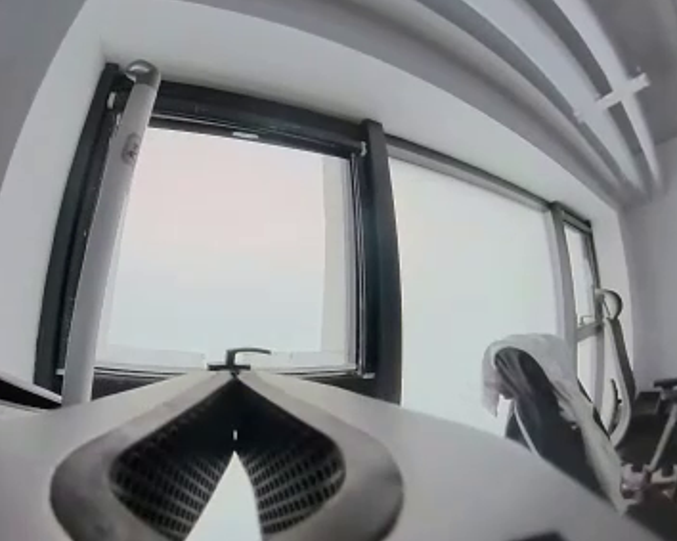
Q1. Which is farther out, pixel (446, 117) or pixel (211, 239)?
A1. Pixel (446, 117).

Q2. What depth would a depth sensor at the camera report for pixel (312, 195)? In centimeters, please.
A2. That's 94.0 cm.

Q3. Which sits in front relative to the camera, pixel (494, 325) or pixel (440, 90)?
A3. I'd say pixel (440, 90).

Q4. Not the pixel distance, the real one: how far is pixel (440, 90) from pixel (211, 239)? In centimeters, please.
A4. ~87.0 cm

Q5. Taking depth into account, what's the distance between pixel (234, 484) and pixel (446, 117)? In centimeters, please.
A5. Roughly 137.4 cm.

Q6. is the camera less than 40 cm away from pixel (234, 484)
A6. No.

